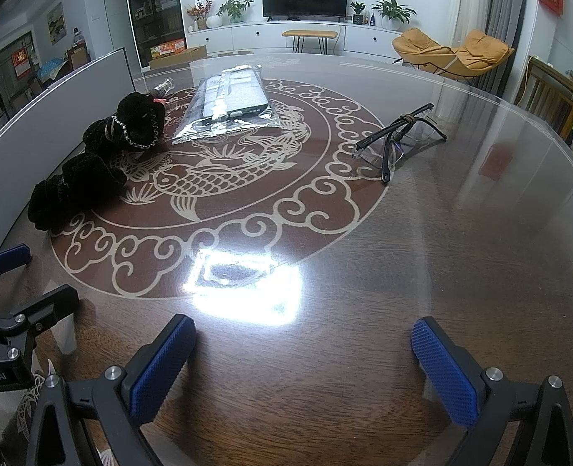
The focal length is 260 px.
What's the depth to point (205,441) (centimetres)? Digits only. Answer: 8.4
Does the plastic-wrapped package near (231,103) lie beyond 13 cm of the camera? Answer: yep
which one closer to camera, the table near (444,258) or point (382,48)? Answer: table near (444,258)
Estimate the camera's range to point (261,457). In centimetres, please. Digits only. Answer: 8.0
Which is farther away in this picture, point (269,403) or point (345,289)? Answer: point (345,289)
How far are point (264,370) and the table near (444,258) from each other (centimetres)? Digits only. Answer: 12.5
